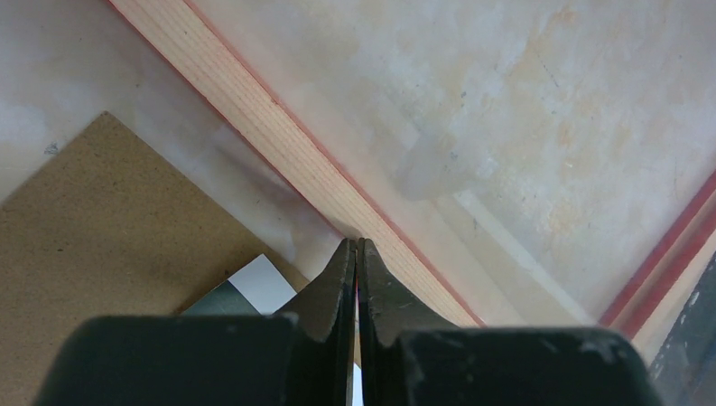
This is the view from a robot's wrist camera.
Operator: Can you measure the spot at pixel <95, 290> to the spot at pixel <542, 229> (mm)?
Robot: The distance is about 214 millimetres.
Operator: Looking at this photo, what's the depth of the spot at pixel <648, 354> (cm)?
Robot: About 29.7 centimetres.
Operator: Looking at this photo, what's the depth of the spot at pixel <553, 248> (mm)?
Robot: The depth is 228 millimetres.
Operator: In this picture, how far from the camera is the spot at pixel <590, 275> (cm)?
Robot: Roughly 24.7 centimetres.
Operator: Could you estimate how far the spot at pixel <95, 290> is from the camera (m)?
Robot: Close to 0.133 metres.
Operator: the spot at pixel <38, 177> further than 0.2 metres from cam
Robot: no
